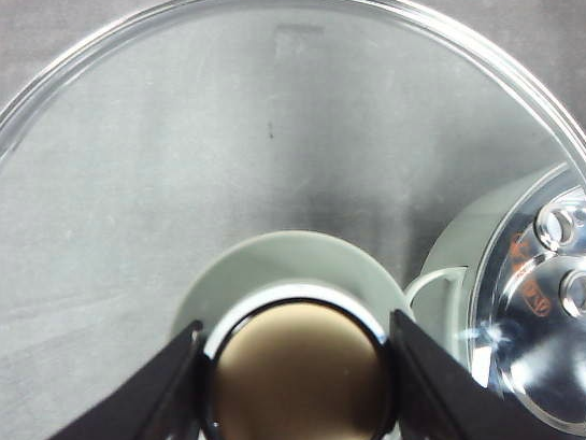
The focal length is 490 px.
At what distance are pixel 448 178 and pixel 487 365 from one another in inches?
7.66

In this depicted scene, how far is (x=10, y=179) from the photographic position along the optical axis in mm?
428

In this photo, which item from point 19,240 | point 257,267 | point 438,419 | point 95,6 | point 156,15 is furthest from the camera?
point 95,6

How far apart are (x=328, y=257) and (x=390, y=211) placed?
31.1 centimetres

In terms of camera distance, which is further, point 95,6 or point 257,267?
point 95,6

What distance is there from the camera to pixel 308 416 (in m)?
0.094

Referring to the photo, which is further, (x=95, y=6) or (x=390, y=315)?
(x=95, y=6)

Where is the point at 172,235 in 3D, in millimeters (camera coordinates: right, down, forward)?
(-102, 13, 419)

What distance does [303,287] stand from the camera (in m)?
0.101

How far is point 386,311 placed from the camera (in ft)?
0.394

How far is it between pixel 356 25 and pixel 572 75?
0.667ft

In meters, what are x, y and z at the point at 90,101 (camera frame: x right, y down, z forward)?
(-0.180, -0.106, 0.441)

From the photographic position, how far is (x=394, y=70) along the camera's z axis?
1.464ft

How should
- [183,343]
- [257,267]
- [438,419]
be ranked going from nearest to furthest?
[438,419]
[183,343]
[257,267]

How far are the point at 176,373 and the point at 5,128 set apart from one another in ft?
0.373

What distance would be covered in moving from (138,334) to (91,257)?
7.5 centimetres

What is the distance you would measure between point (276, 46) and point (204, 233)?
0.609ft

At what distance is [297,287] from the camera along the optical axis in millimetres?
101

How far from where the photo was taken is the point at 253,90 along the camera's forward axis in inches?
17.44

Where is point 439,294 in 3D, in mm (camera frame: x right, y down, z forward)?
(88, 45, 294)

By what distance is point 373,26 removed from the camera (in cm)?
45.5

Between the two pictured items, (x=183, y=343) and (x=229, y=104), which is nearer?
(x=183, y=343)

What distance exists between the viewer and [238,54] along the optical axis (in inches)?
17.71
